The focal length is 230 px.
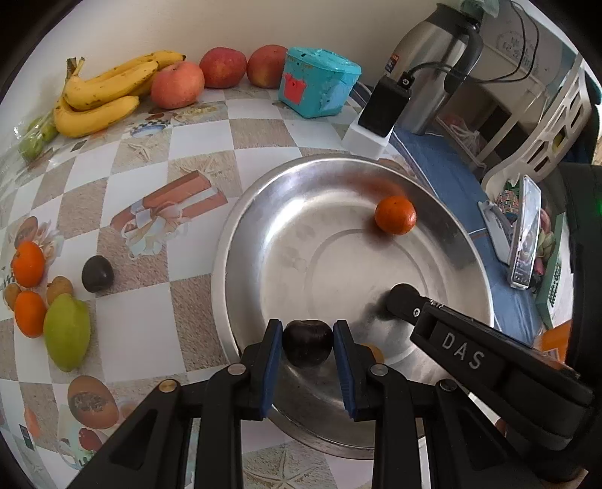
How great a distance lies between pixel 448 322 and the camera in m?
0.066

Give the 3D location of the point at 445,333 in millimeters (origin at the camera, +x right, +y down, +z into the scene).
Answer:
(48, 24, 66)

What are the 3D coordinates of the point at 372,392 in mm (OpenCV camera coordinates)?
(23, 43, 67)

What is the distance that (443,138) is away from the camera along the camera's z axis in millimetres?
370

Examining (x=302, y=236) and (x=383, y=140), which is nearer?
(x=302, y=236)

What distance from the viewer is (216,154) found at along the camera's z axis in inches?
7.51

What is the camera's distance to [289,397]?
0.112 meters

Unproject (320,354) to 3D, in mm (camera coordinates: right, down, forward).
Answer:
(8, 45, 112)

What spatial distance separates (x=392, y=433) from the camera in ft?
0.149

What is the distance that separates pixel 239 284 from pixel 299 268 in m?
0.050

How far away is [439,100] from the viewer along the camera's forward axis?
0.270 meters

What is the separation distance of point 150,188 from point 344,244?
0.176 metres

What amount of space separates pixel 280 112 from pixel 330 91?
6.8 centimetres

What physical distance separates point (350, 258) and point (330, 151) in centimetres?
13.3

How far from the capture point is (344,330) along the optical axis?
10.5 cm

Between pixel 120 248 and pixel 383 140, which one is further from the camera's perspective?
pixel 383 140

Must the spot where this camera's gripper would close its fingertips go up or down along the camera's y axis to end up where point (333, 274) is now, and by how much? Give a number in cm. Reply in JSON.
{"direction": "up", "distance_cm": 2.8}

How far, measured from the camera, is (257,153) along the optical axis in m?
0.203

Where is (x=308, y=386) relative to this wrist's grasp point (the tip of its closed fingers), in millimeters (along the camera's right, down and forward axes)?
(2, 42, 1)

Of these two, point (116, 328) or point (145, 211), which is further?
point (145, 211)

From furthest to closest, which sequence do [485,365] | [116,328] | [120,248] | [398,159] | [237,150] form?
[398,159] → [237,150] → [120,248] → [116,328] → [485,365]

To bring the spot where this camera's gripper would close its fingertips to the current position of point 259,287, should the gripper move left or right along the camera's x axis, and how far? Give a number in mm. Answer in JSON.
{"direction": "left", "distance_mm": 30}

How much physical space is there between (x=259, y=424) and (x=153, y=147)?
0.262 m

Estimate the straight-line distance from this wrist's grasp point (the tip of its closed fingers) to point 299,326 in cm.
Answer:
1.7

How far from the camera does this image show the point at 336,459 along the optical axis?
0.114m

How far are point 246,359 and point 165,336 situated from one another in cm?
7.6

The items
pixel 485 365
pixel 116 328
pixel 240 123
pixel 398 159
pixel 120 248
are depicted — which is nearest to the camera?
pixel 485 365
